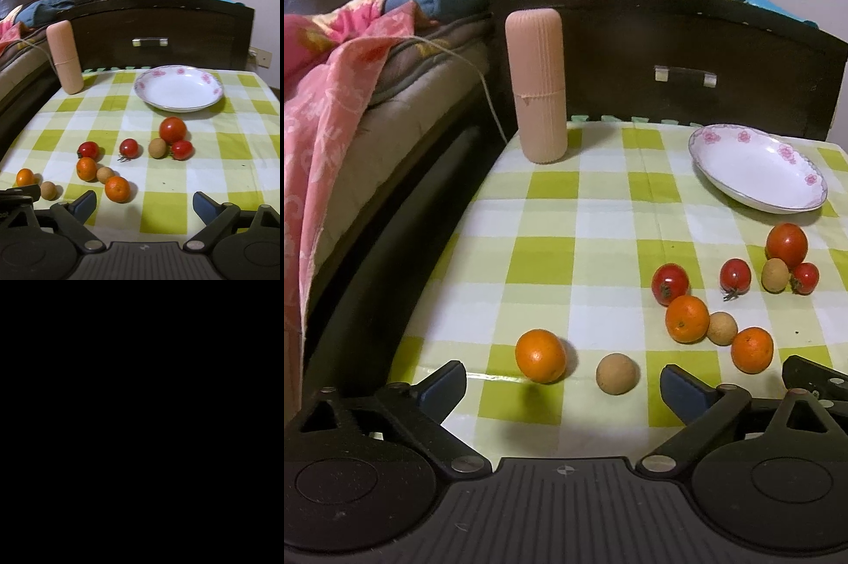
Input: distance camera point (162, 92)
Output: 14.5 inches
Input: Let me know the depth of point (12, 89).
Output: 12.7 inches
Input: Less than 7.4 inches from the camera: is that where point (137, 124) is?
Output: no
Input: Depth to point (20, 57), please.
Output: 12.7 inches
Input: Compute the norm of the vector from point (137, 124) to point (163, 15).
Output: 12.0 inches
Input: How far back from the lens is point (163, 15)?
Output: 14.3 inches
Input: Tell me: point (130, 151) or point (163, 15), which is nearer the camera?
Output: point (130, 151)
